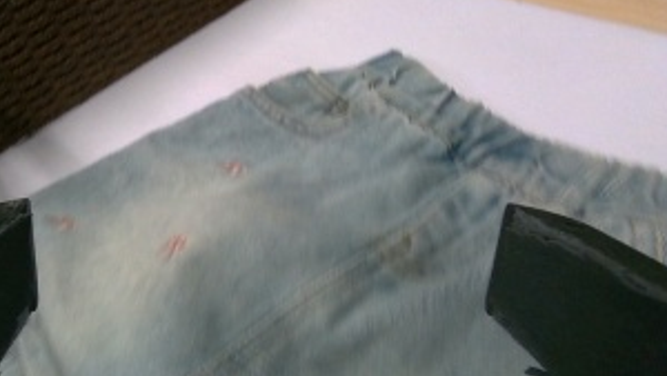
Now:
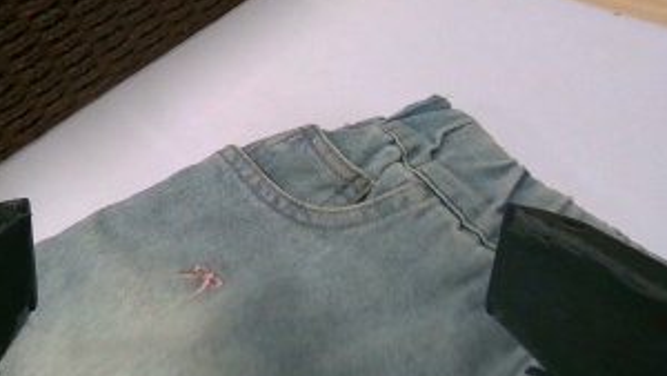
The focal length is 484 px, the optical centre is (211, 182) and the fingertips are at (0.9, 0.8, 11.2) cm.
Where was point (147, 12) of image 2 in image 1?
[172, 4]
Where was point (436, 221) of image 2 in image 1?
[394, 120]
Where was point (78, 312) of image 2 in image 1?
[140, 197]
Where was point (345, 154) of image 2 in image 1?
[331, 84]
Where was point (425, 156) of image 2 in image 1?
[385, 85]
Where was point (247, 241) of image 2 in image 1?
[262, 147]
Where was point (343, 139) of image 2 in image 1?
[329, 75]
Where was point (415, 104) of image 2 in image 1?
[378, 55]
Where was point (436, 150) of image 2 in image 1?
[393, 80]
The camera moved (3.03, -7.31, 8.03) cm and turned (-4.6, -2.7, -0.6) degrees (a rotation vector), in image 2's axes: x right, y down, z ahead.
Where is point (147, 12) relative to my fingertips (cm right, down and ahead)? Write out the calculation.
In image 1: (172, 4)
Lens distortion: small
Corrected for the turn = (172, 4) rotated by (4.6, 2.7, 0.6) degrees = (196, -41)
Shift in y = -41 - 12 = -53 px
Pixels from centre = -41 - 182 = -223 px
Depth = (focal length × move down - pixels from centre × move ahead) / shift = (484 × (-7.31) - (-223) × 8.03) / (-53) = (-3538.04 - (-1790.69)) / (-53) = -1747.35 / (-53) = 33.0 cm
Right of the camera = (x - centre x) × depth / focal length = (147 - 211) × 33.0 / 484 = -4.4 cm
Down from the camera = (y - centre y) × depth / focal length = (12 - 182) × 33.0 / 484 = -11.6 cm
From the fingertips = (right, down, depth) - fingertips = (-4.4, -11.6, 33.0) - (0.9, 0.8, 11.2) = (-5.3, -12.4, 21.8) cm
Between the fingers? no
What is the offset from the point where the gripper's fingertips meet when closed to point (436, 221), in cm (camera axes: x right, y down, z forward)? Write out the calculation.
In image 1: (394, 120)
Lens distortion: small
Corrected for the turn = (394, 120) rotated by (4.6, 2.7, 0.6) degrees = (424, 81)
Shift in y = 81 - 221 = -140 px
Pixels from centre = 81 - 182 = -101 px
Depth = (focal length × move down - pixels from centre × move ahead) / shift = (484 × (-7.31) - (-101) × 8.03) / (-140) = (-3538.04 - (-811.03)) / (-140) = -2727.01 / (-140) = 19.5 cm
Right of the camera = (x - centre x) × depth / focal length = (436 - 211) × 19.5 / 484 = 9.1 cm
Down from the camera = (y - centre y) × depth / focal length = (221 - 182) × 19.5 / 484 = 1.6 cm
From the fingertips = (right, down, depth) - fingertips = (9.1, 1.6, 19.5) - (0.9, 0.8, 11.2) = (8.2, 0.8, 8.3) cm
Between the fingers? no
